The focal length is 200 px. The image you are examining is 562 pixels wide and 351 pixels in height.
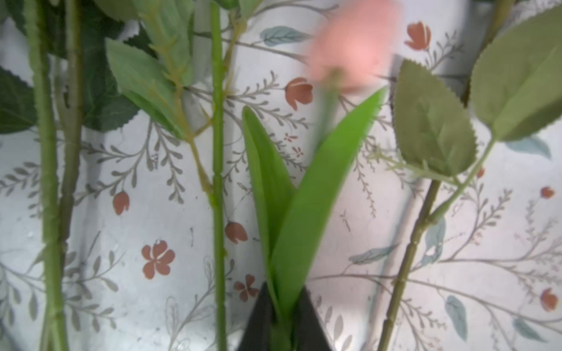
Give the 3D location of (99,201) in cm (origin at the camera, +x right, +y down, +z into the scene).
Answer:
(-8.8, 1.2, 9.7)

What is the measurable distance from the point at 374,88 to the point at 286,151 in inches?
2.27

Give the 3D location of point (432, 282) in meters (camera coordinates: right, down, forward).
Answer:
(0.080, 0.053, 0.106)

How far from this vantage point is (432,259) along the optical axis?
0.106 m

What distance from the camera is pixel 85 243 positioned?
0.315 feet

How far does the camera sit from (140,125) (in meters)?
0.100

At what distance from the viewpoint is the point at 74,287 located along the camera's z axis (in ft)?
0.311

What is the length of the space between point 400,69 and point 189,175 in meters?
0.119

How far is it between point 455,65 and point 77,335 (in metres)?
0.231

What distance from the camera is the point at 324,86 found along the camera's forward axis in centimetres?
10.7

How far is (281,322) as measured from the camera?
80 millimetres

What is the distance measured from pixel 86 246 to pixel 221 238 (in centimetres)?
6.4

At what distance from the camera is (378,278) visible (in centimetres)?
10.4

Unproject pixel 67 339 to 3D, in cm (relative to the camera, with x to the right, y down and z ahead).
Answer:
(-8.9, 6.4, 8.4)

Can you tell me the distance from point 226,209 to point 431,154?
0.103m

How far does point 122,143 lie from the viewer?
99mm

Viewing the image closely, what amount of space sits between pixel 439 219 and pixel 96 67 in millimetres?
188

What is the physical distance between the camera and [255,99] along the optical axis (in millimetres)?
104
